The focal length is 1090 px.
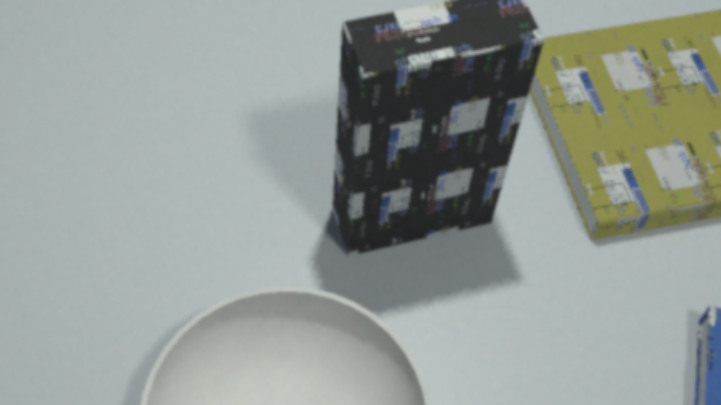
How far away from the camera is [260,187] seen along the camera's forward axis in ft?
2.243

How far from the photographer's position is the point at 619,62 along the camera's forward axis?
2.375 feet

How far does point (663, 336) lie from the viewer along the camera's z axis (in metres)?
0.643

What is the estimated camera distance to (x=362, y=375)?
602mm

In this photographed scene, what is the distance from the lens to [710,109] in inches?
27.81

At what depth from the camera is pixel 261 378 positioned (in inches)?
23.97

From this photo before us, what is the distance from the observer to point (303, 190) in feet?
2.244
